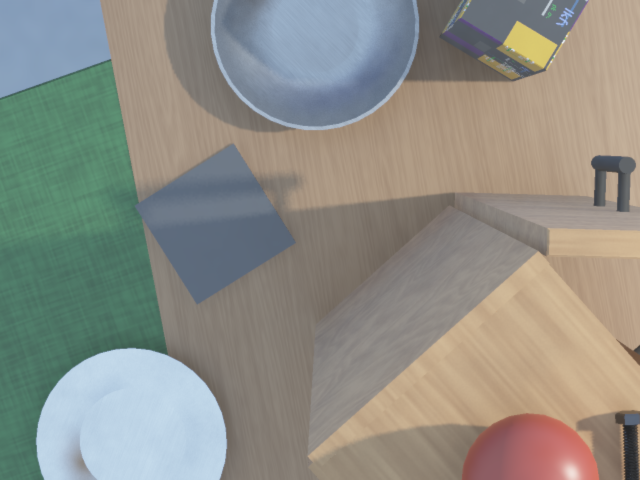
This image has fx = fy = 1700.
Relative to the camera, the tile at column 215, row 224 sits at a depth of 4.7 feet.
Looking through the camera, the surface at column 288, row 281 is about 4.8 feet away.
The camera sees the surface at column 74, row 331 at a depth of 4.8 feet.
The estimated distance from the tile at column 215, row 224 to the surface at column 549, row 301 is 2.1 feet.
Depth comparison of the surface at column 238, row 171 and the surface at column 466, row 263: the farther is the surface at column 238, row 171.
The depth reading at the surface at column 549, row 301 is 2.7 feet.
